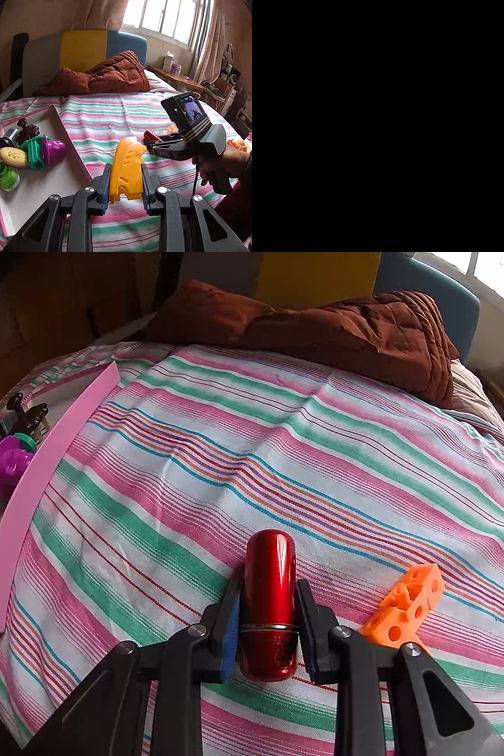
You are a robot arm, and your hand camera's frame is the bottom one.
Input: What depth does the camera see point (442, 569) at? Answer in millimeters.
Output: I'd say 121 millimeters.
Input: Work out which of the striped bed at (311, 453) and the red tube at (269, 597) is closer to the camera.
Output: The red tube is nearer the lens.
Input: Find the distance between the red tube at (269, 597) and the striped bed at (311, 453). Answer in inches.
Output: About 4.5 inches.
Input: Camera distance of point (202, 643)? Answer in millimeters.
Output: Approximately 70 millimeters.
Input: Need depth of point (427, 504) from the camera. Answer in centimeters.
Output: Around 15.1 centimeters.
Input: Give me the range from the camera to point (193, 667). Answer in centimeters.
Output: Somewhere near 6.0 centimeters.
